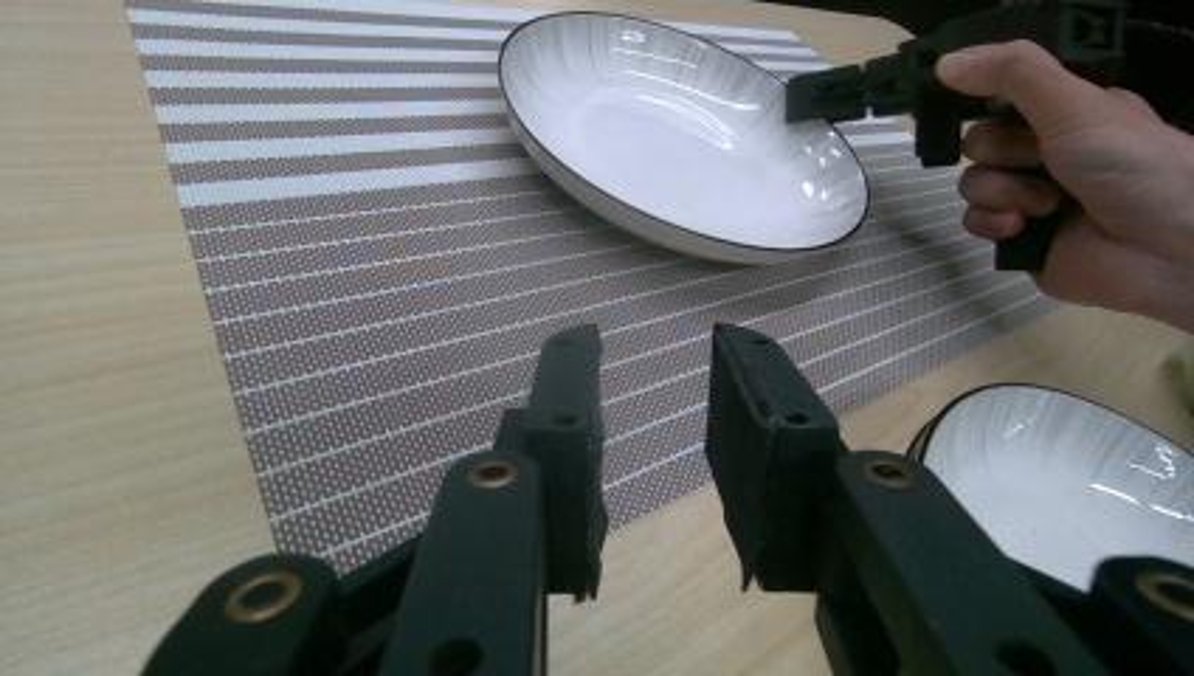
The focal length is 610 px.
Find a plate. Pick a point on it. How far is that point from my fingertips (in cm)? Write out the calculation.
Where the fingertips would meet: pixel (649, 377), depth ≈ 11.4 cm
Plate: pixel (649, 125), depth ≈ 32.6 cm
Ahead = object depth − fingertip depth = 32.6 − 11.4 = 21.2 cm
Right of the fingertips ≈ 1.8 cm
Down from the fingertips ≈ -12.1 cm
Total distance = √(ahead² + right² + down²) = √(21.2² + 1.8² + (-12.1)²) = 24.5 cm
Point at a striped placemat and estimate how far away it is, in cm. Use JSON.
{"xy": [401, 257], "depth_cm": 21.4}
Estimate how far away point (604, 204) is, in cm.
23.1
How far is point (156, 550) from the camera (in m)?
0.14
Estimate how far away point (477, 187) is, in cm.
25.1
